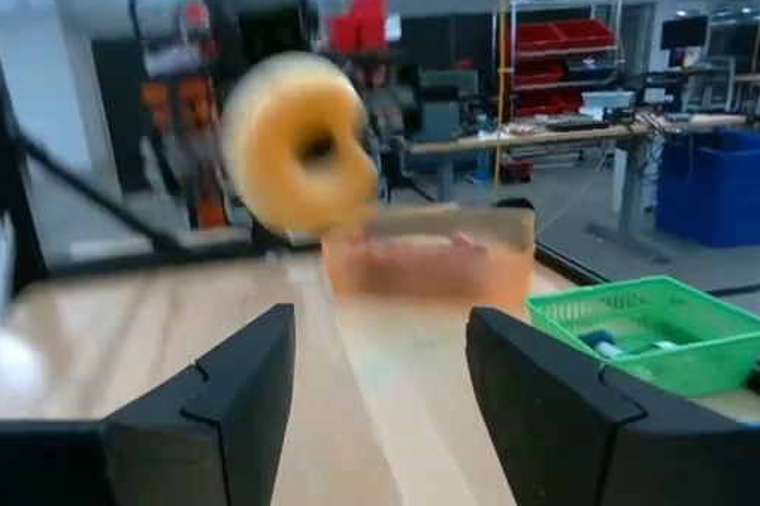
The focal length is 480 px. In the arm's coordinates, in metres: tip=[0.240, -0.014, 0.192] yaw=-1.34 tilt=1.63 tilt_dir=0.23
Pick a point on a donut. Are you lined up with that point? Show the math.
Donut: pixel (318, 187)
Going straight down, the gripper lands: below the image
Offset right in the image ≈ -0.018 m
Offset up in the image ≈ 0.148 m
Image right, in the arm's axes = (cos(yaw), sin(yaw)) = (cos(-1.34), sin(-1.34)) = (0.229, -0.973)
Image up, in the arm's axes = (-sin(yaw), cos(yaw)) = (0.973, 0.229)
Move = offset right × image right + offset up × image up = -0.018 × (0.229, -0.973) + 0.148 × (0.973, 0.229) = (0.140, 0.051) m
Target = tip + move = (0.240, -0.014) + (0.140, 0.051) = (0.380, 0.037) m
Distance to move = √(0.140² + 0.051²) = 0.149 m
Lined up (within 0.02 m)? 0.149 ≥ 0.02, so no
